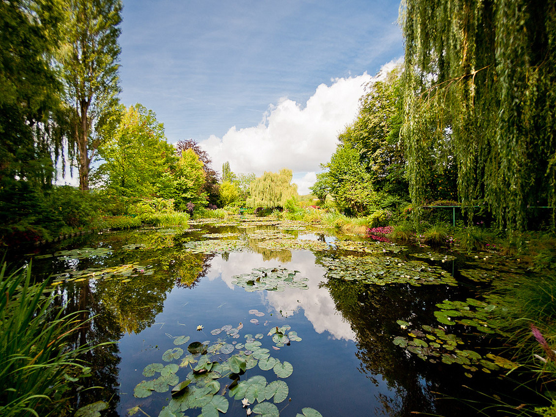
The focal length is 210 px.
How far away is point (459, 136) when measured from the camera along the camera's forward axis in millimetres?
2919

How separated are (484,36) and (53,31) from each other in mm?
12313

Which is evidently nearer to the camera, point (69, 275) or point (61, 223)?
point (69, 275)

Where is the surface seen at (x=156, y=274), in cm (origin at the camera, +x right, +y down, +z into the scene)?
(-277, 151, 493)

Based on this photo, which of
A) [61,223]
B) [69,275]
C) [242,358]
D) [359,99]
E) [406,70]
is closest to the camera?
[242,358]

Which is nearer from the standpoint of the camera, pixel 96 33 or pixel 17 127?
pixel 17 127

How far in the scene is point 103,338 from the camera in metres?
2.61

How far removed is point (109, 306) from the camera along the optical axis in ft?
11.0

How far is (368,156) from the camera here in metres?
13.0

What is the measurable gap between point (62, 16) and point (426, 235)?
17.3 metres

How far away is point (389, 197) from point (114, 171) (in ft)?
54.1

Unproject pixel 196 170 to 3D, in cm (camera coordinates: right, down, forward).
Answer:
(-795, -375, 2083)

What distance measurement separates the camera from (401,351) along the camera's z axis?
2288 millimetres

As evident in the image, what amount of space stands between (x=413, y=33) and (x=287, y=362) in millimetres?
5125

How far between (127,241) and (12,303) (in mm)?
7773

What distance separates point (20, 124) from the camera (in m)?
8.32

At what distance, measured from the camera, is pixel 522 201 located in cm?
226

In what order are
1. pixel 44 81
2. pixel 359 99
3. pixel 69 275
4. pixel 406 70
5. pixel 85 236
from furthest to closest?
pixel 359 99 > pixel 85 236 > pixel 44 81 > pixel 69 275 > pixel 406 70

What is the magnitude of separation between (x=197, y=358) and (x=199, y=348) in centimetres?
18

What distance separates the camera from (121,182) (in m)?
13.8

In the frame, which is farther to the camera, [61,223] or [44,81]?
[61,223]

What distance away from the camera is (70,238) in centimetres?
955

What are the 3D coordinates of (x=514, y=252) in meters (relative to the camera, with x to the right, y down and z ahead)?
(6.65, 1.23, 5.72)
